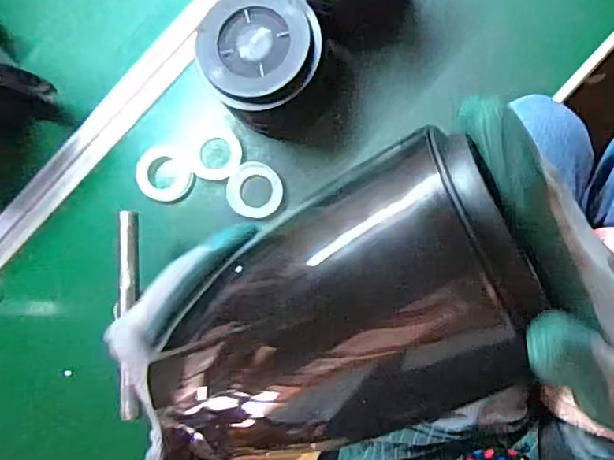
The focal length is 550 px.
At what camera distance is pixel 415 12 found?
60.4cm

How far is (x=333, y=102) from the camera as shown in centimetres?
61.6

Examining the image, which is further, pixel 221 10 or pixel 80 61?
pixel 80 61

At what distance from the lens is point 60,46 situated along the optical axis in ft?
2.267

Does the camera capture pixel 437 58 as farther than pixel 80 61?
No

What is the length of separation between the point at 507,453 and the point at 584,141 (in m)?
0.269

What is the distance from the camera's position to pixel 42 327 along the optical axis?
70.7 centimetres

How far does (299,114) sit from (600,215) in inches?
13.06

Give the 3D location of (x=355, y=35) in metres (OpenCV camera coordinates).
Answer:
(0.056, -0.209, 0.606)

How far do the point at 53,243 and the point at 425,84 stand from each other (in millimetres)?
459

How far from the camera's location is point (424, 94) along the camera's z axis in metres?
0.595

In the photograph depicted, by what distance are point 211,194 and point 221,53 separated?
0.149 metres

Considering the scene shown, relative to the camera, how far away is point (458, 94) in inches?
22.88

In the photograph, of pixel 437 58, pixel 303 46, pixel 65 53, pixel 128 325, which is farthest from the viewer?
pixel 65 53

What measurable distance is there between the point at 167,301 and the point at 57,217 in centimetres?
43.0

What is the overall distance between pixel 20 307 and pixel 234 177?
0.962ft

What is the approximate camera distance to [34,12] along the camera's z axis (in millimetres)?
702

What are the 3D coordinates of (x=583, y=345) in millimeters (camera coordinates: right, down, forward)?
(97, 40, 176)

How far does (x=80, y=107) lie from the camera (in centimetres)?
71.5

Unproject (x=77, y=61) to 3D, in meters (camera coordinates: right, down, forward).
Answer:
(-0.249, -0.187, 0.692)

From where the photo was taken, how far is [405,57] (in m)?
0.605

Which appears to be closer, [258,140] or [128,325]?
[128,325]

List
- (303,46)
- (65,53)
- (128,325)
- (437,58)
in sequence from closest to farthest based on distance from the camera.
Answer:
1. (128,325)
2. (303,46)
3. (437,58)
4. (65,53)
